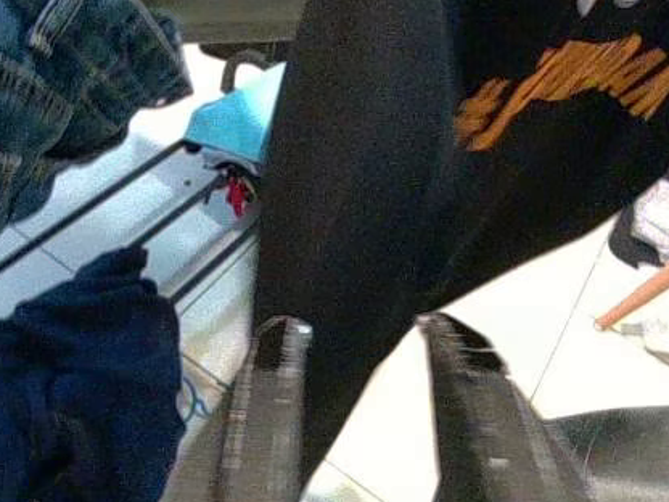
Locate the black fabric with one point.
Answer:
(361,256)

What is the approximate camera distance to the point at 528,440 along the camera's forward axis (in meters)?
0.081

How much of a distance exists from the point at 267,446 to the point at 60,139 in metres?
0.296

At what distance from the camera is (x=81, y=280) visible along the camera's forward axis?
1.019 meters

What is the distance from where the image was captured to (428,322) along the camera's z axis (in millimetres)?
108

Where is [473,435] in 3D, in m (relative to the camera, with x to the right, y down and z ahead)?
(0.017, 0.023, 0.082)

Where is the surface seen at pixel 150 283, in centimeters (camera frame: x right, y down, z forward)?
(-29.8, 5.3, 104.1)

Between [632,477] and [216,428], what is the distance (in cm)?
44.9

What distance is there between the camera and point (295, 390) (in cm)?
9.0

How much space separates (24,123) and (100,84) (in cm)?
4.7

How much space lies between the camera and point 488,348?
0.323 ft

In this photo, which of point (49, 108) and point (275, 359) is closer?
point (275, 359)

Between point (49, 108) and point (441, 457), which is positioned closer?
point (441, 457)

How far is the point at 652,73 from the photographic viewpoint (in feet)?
1.019

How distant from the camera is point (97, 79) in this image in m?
0.321

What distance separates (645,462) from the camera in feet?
1.470

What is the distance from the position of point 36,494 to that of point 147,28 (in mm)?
716
